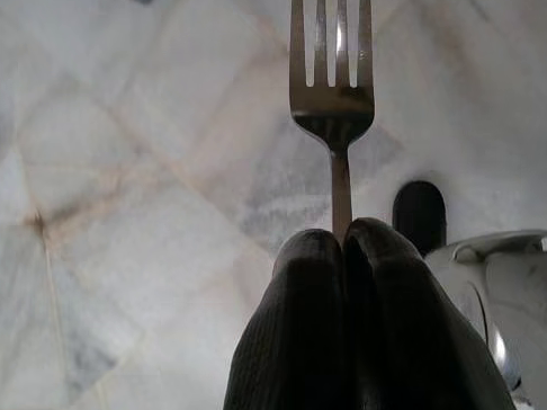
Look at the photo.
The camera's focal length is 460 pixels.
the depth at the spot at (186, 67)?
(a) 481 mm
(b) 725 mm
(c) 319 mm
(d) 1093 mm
b
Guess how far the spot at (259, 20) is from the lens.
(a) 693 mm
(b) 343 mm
a
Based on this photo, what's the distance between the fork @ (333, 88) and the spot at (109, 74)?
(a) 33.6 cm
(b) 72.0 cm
b
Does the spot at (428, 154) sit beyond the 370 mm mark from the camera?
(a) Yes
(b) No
a
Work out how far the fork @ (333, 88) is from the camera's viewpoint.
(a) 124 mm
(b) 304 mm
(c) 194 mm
a
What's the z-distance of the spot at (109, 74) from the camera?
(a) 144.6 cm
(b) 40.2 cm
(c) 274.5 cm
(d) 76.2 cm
d
